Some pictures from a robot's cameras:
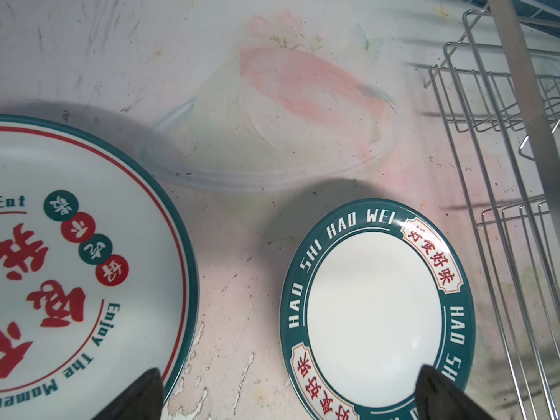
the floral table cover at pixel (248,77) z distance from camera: 10.3 inches.
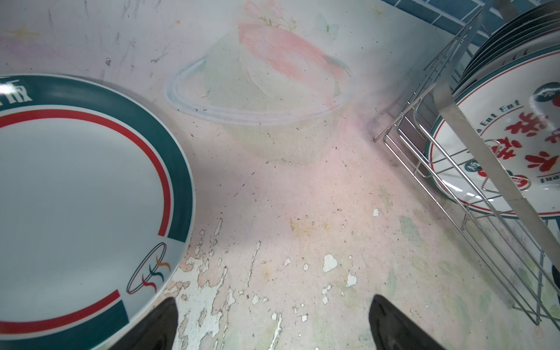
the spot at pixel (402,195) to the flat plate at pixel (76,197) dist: 15.1 inches.
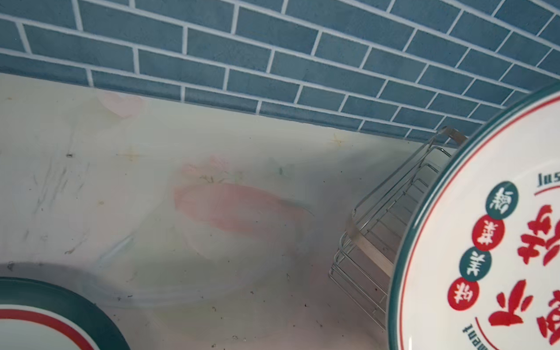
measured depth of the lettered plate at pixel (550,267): 5.7 inches.
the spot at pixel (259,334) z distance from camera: 10.8 inches.
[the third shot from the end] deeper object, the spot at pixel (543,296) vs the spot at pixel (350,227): The spot at pixel (543,296).
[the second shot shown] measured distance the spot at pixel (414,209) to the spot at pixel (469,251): 5.0 inches.
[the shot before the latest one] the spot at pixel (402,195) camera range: 11.7 inches.
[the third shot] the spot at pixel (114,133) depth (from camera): 15.8 inches.
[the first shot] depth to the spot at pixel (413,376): 8.7 inches.
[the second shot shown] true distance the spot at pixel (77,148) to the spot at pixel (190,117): 3.9 inches.
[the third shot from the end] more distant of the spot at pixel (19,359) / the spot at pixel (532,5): The spot at pixel (532,5).
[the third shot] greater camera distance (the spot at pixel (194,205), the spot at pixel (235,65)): The spot at pixel (235,65).
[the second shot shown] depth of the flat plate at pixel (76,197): 6.5 inches.
